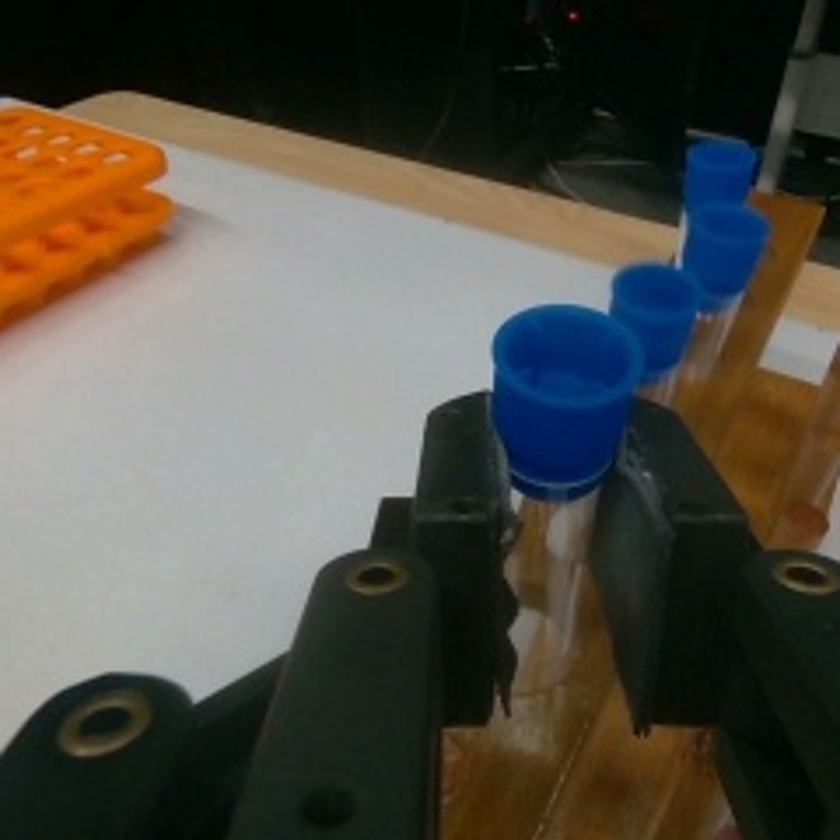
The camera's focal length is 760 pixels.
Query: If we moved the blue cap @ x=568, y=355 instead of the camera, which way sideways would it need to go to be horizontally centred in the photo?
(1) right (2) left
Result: 2
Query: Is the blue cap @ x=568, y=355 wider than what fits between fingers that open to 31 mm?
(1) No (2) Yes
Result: 1
